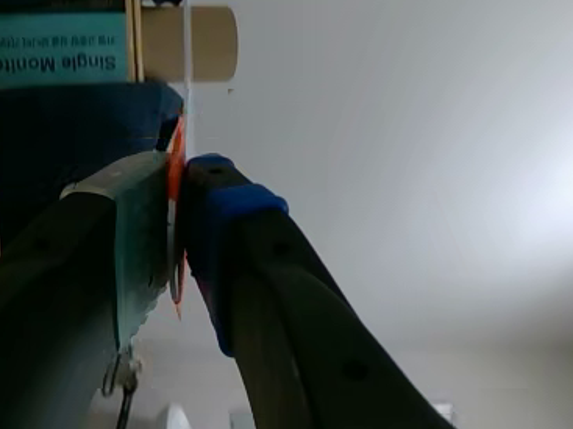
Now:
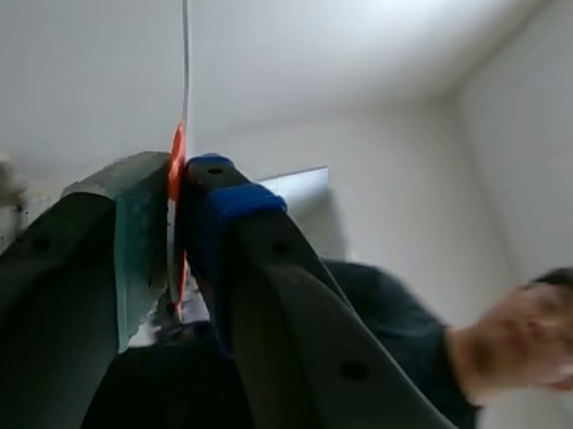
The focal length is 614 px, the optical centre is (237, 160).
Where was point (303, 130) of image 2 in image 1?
[427, 357]
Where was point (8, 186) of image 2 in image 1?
[125, 366]
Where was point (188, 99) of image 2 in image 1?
hidden
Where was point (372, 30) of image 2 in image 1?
[513, 263]
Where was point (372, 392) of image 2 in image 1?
on the gripper
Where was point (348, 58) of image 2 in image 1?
[485, 288]
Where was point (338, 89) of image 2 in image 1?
[470, 319]
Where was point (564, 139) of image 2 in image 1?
out of view
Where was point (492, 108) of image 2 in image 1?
out of view
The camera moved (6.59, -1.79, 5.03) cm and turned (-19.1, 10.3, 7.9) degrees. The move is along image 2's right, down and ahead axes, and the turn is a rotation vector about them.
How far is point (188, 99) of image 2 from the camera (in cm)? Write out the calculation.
Same point in image 1: hidden, so can't triangulate
Estimated depth ≈ 207.1 cm
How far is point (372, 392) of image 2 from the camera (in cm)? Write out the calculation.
Same point in image 1: it moves with the camera, so can't triangulate
Estimated depth ≈ 6.3 cm
